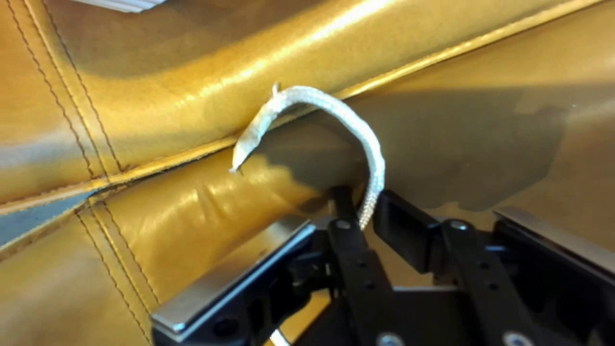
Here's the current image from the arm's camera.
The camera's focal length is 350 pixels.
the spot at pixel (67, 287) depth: 15.2 cm
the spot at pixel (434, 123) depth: 16.2 cm
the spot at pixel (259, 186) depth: 17.7 cm
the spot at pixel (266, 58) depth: 15.6 cm
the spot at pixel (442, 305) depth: 8.7 cm
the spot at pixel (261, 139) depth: 17.1 cm
